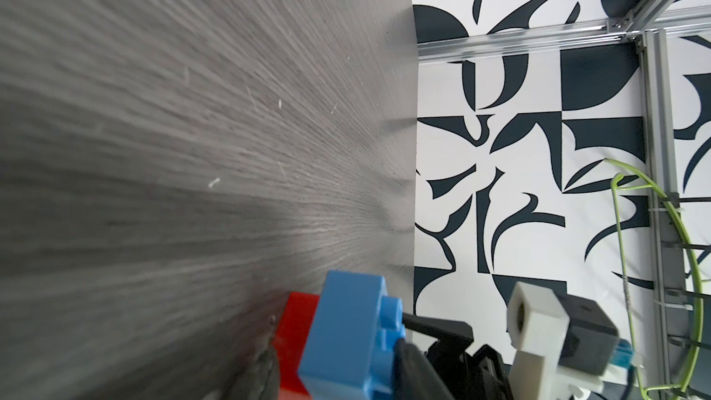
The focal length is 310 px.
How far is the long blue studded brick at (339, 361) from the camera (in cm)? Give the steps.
True size ≈ 2.4 cm
Endpoints: (301, 359), (391, 366)
Size in the image = √((391 - 301)² + (366 - 359)²) = 90 px
Distance = focal length · true size / size in the image = 310 · 2.4 / 90 = 8.3 cm
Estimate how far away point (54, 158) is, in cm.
4.6
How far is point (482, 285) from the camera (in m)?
0.657
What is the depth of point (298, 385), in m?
0.093
